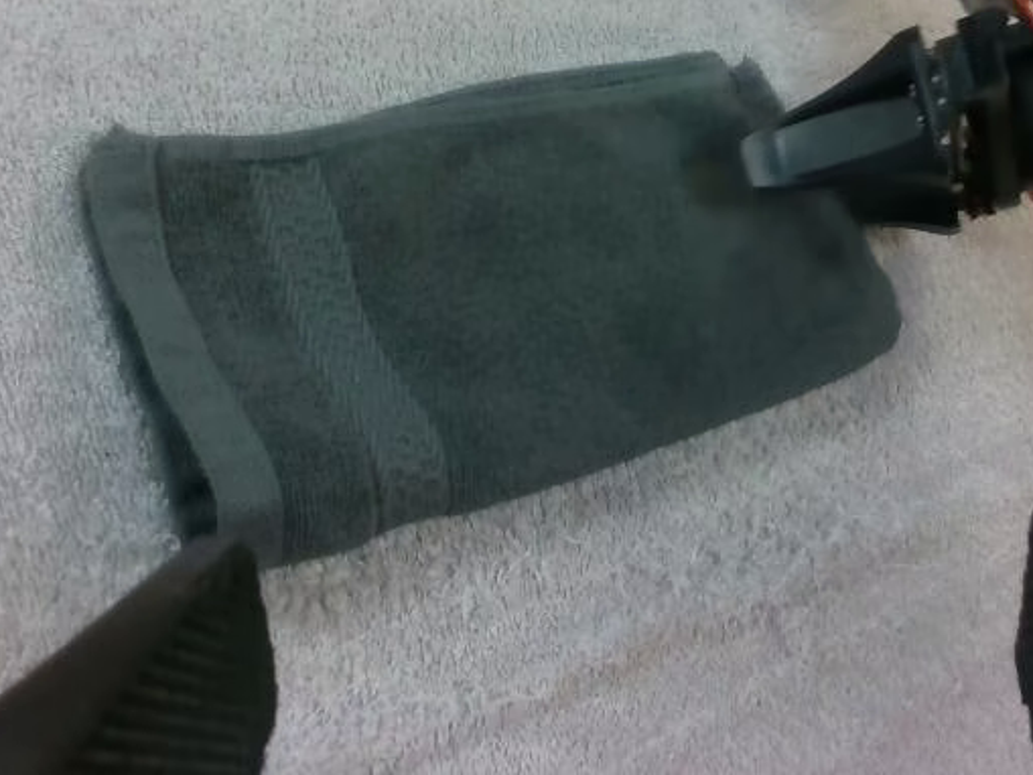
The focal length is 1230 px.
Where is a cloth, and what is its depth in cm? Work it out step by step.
Pixel: (465, 299)
Edges: (443, 98), (558, 481)
Apparent span = sqrt((558 - 443)^2 + (481 - 98)^2) = 400 px
Actual span ≈ 13.4 cm
Distance = focal length * actual span / apparent span = 1230 * 13.4 / 400 = 41.2 cm
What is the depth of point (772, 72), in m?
0.500
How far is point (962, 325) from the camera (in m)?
0.494
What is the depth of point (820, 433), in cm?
43.5
